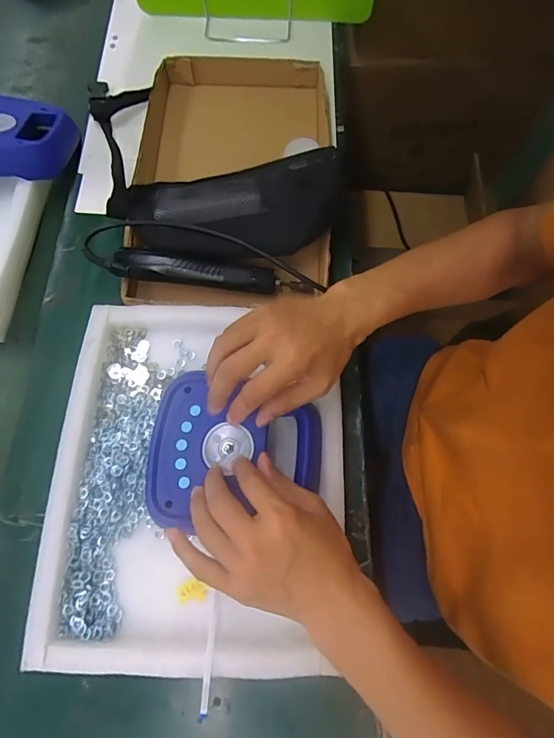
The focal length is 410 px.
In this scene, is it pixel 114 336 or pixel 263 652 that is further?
pixel 114 336

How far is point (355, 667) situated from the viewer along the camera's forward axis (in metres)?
0.34

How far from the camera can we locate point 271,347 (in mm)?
359

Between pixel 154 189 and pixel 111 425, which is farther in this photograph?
pixel 154 189

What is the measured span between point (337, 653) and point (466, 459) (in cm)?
22.6

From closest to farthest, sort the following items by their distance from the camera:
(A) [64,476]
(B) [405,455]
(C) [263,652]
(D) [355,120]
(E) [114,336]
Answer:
(C) [263,652] < (A) [64,476] < (E) [114,336] < (B) [405,455] < (D) [355,120]

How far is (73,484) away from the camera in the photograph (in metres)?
0.45

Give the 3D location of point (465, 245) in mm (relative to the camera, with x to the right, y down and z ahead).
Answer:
(215, -145, 437)

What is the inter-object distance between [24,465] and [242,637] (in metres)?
0.30

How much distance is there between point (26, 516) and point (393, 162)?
4.522 ft

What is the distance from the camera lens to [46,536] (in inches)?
17.20

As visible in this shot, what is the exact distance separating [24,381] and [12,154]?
11.65 inches

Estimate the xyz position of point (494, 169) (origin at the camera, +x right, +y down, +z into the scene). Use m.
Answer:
(0.712, -0.659, 1.219)

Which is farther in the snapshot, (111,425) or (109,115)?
(109,115)

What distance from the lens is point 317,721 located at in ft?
1.39

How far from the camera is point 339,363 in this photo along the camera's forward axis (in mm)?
395

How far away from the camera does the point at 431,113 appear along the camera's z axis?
1077mm

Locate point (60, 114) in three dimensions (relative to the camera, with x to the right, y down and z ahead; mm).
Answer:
(-310, -374, 565)

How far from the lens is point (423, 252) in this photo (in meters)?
0.45

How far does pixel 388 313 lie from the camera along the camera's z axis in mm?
412

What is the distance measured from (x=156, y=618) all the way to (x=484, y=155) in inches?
55.65

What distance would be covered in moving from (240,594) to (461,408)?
31.5cm

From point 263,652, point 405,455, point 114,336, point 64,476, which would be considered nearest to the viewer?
point 263,652
